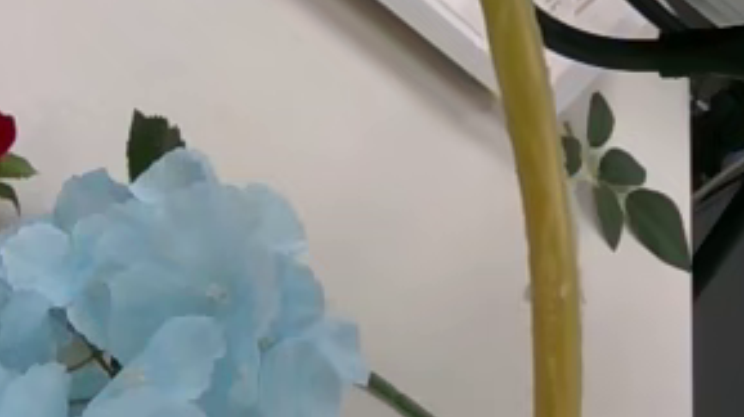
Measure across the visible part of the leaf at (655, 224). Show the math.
True span ≈ 5.8 cm
Endpoints: (644, 190), (669, 263)
Apparent span = √((669 − 644)² + (263 − 190)²) = 77 px
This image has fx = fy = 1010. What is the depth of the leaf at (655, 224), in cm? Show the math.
Depth = focal length × true span ÷ apparent span = 1010 × 5.8 ÷ 77 = 76.1 cm
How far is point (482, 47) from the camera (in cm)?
63.2
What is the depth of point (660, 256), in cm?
71.1
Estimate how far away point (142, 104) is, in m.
0.462
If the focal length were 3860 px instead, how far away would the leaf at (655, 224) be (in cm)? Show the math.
Depth = focal length × true span ÷ apparent span = 3860 × 5.8 ÷ 77 = 290.8 cm
